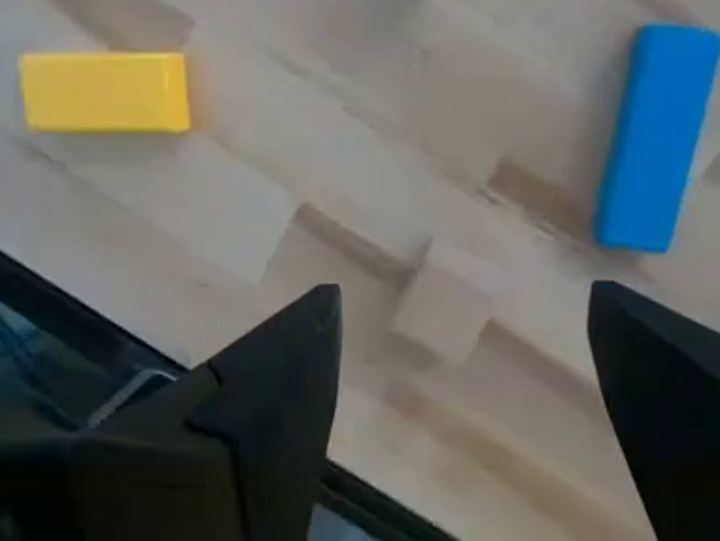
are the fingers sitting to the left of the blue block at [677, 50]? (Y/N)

Y

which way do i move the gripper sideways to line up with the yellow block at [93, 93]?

Left

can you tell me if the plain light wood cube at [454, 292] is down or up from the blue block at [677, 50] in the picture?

Down

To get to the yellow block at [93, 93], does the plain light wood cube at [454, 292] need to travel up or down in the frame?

Up

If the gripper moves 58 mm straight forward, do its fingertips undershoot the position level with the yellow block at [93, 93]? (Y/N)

Y

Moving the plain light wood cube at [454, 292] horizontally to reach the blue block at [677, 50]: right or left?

Right

